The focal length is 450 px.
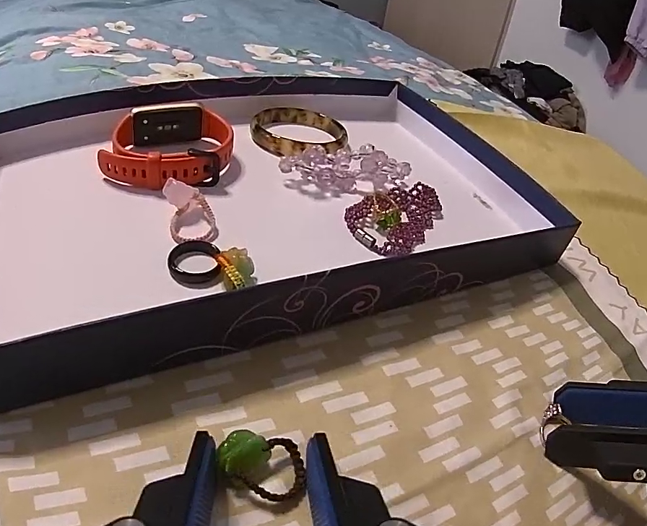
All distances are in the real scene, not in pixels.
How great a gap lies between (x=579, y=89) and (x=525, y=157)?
159.2cm

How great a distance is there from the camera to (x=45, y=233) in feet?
0.573

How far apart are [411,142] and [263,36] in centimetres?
75.2

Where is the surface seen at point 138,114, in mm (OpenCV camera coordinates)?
(-100, -87, 226)

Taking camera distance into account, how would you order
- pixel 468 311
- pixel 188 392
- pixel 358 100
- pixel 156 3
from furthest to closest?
pixel 156 3 → pixel 358 100 → pixel 468 311 → pixel 188 392

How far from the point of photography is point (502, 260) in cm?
20.2

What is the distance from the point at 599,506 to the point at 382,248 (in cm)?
14.9

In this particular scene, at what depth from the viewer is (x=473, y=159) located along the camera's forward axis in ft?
0.957

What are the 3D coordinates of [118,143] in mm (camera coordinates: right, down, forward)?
(-108, -69, 219)

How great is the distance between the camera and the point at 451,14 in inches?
79.30

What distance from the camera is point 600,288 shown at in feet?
0.795

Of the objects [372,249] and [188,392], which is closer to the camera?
[188,392]

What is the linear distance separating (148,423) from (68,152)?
0.186 m

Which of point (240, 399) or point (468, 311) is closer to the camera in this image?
point (240, 399)

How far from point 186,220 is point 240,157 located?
0.229 feet

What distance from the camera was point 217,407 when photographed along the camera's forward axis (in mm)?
132

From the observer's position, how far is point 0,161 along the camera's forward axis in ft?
0.689

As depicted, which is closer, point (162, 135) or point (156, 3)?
point (162, 135)

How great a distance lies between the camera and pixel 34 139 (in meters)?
0.220

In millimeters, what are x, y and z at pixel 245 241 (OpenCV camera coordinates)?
(-34, -10, 195)

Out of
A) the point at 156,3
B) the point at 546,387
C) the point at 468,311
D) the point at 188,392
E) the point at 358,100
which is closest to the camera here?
the point at 188,392

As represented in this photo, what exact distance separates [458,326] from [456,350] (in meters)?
0.014

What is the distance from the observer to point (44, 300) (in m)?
0.147
